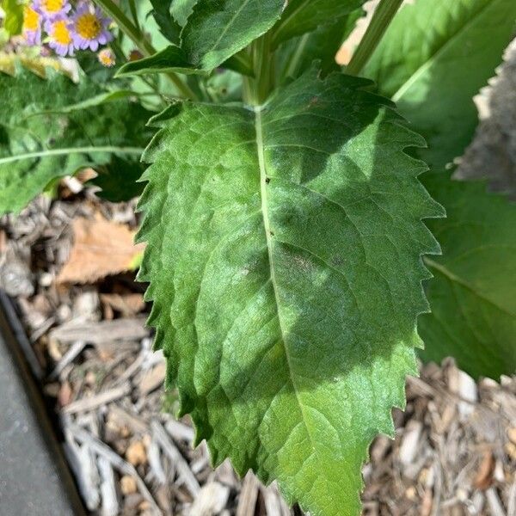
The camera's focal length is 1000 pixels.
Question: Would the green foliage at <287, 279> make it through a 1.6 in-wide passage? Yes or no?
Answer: no

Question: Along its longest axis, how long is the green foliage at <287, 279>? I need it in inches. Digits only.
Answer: 5.8

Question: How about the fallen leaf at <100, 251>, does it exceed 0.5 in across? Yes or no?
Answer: yes

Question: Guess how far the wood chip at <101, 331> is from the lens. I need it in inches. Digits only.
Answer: 20.6

